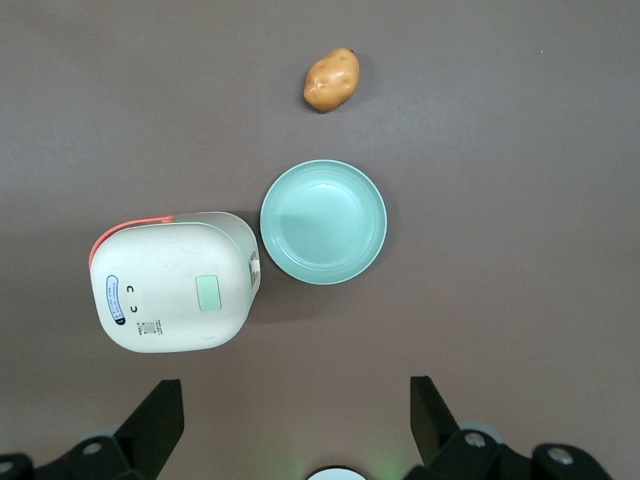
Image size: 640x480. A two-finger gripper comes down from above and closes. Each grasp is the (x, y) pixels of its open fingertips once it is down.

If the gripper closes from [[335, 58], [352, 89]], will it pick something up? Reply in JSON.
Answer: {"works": false, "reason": "too_narrow"}

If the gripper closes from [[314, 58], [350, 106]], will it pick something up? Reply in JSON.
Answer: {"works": true}

